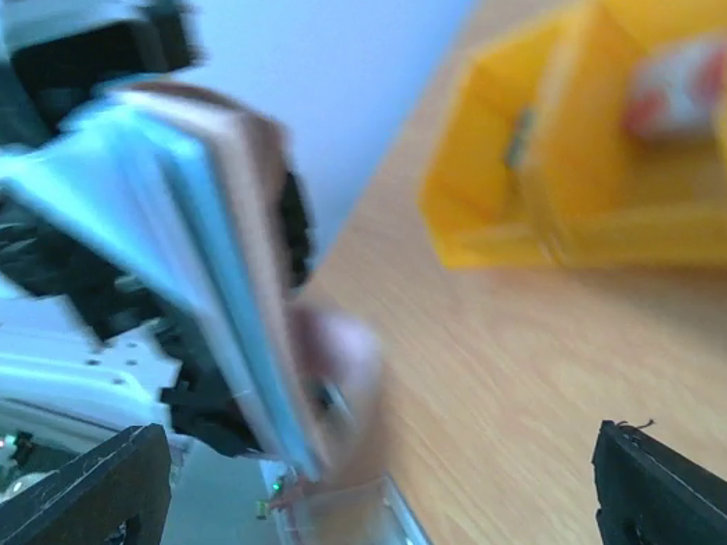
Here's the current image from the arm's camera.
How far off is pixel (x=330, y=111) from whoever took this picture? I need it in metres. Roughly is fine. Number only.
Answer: 0.75
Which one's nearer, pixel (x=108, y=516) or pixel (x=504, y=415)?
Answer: pixel (x=108, y=516)
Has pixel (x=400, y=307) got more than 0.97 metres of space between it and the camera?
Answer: No.
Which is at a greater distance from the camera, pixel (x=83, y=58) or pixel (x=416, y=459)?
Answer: pixel (x=416, y=459)
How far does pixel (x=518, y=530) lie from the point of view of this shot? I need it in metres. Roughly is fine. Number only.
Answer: 0.32
